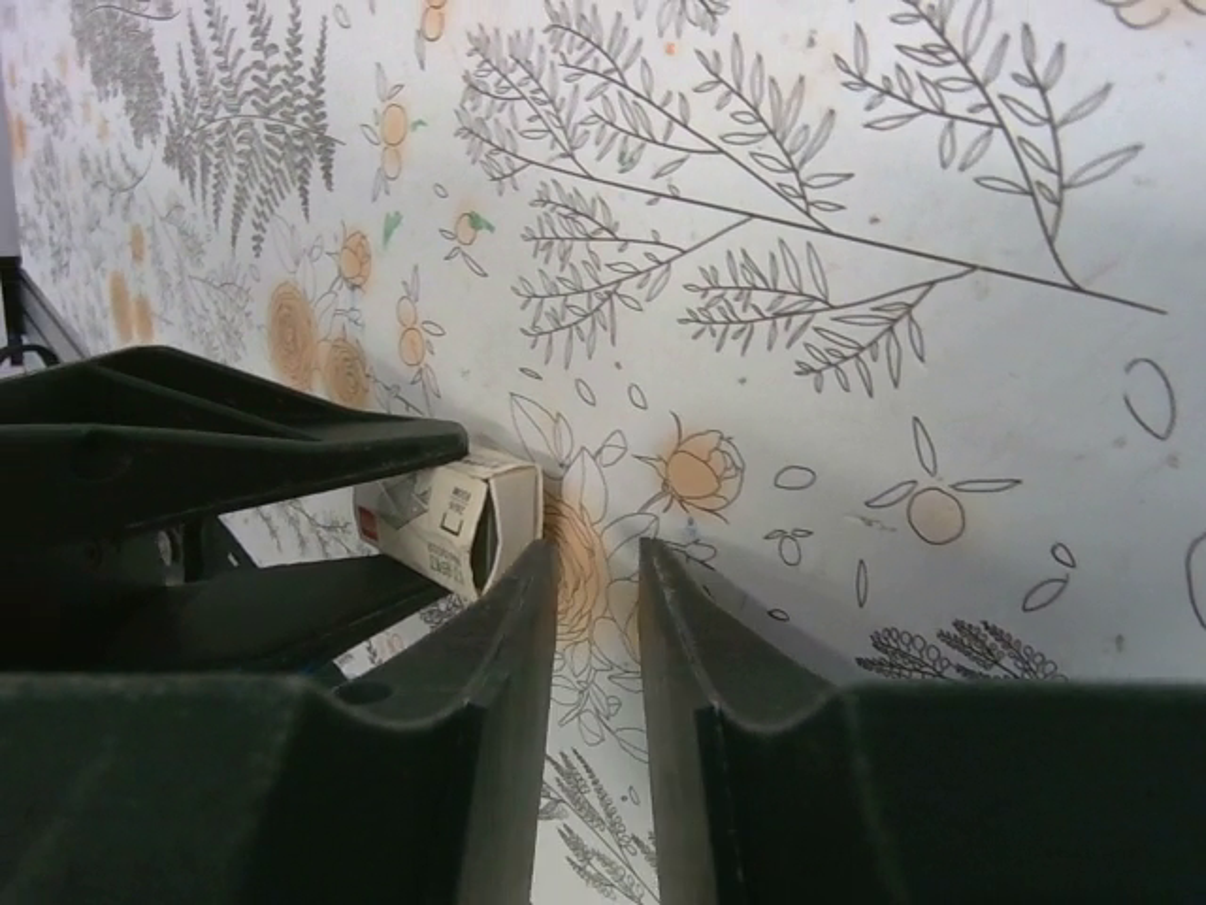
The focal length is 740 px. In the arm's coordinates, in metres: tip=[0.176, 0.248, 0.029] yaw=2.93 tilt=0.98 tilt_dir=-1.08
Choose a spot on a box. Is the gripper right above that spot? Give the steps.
Box: pixel (458, 519)
Where the gripper would land: (653, 538)
Error right in the image: about -0.034 m
Error up in the image: about 0.003 m
Image right, in the arm's axes = (cos(yaw), sin(yaw)) = (cos(2.93), sin(2.93)) = (-0.978, 0.210)
Image up, in the arm's axes = (-sin(yaw), cos(yaw)) = (-0.210, -0.978)
Move = error right * image right + error up * image up = -0.034 * (-0.978, 0.210) + 0.003 * (-0.210, -0.978) = (0.033, -0.010) m
Goal = tip + move = (0.176, 0.248) + (0.033, -0.010) = (0.209, 0.238) m
Length of the move = sqrt(0.033^2 + (-0.010)^2) = 0.034 m
Lined up (within 0.02 m)? 0.034 >= 0.02, so no
